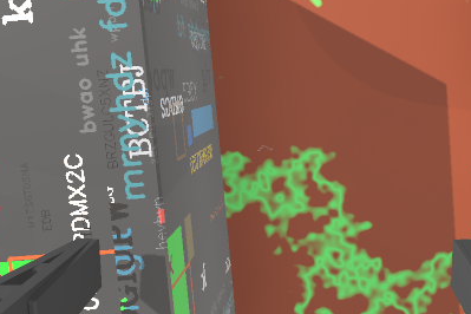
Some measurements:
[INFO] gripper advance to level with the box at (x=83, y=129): 0.014 m
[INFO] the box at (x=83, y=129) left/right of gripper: Left
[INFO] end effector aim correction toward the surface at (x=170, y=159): Left by 0.034 m, then up by 0.023 m
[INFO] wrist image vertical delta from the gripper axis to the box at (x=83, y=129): Up by 0.035 m
